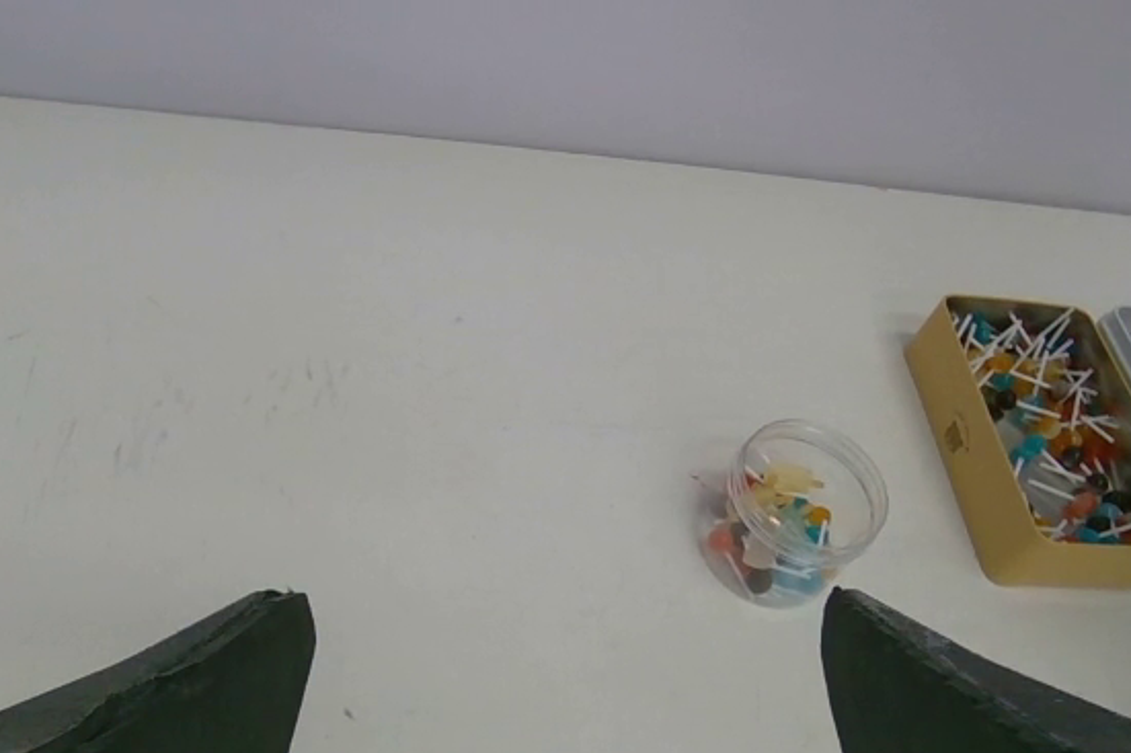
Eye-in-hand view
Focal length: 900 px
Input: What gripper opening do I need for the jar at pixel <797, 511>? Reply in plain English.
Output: A gripper closing on the jar at pixel <797, 511> needs an opening of about 103 mm.
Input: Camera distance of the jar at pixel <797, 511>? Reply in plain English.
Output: In camera coordinates, the jar at pixel <797, 511> has a depth of 468 mm.
